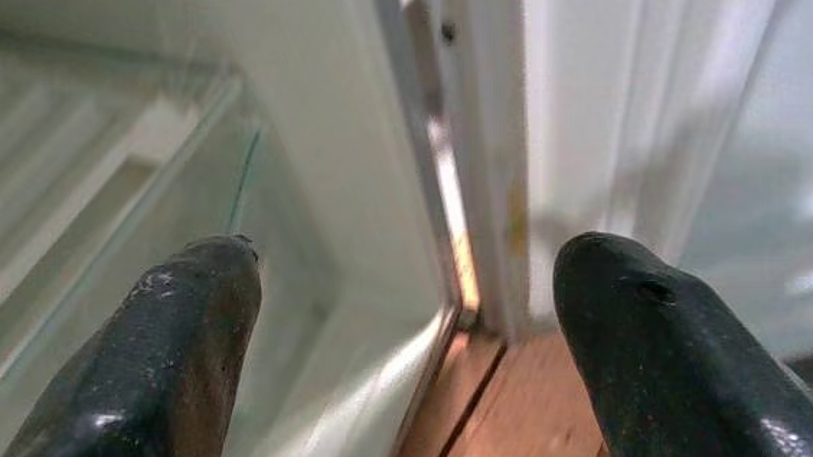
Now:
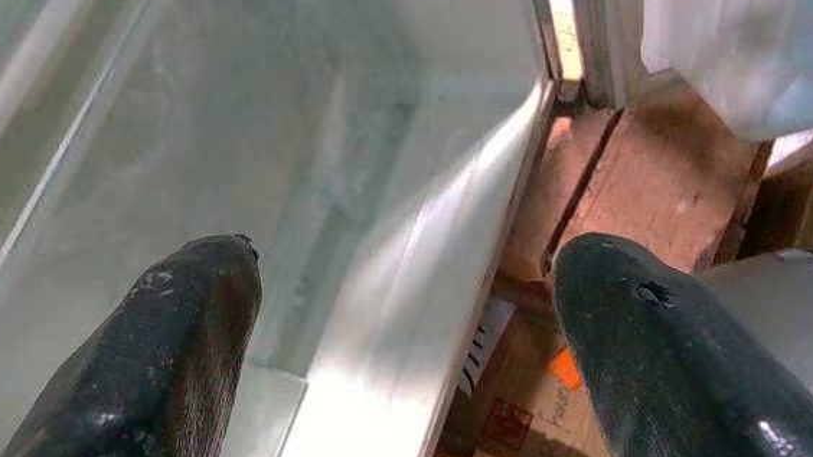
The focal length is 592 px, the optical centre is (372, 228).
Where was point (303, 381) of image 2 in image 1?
out of view
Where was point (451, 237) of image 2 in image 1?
[347, 451]
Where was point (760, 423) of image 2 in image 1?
on the gripper
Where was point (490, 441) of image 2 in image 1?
out of view
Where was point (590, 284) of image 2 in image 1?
on the gripper
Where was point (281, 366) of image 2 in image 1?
out of view
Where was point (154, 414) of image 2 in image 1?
on the gripper
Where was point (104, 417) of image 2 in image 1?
on the gripper
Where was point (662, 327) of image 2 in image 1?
on the gripper
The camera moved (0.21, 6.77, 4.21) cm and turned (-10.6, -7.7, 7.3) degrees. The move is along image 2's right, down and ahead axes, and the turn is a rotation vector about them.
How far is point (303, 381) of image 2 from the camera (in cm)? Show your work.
Match in image 1: out of view, so can't triangulate
Depth ≈ 37.1 cm
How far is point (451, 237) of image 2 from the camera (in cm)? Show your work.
Match in image 1: (347, 451)
Lens distortion: small
With the camera's turn undone = (347, 451) rotated by (10.6, 7.7, -7.3) degrees = (447, 330)
Shift in y = 330 - 237 = 93 px
Pixels from centre = 330 - 228 = 102 px
Depth = (focal length · move down - pixels from centre · move ahead) / shift = (592 · 6.77 - 102 · 4.21) / 93 = (4007.84 - 429.42) / 93 = 3578.42 / 93 = 38.5 cm
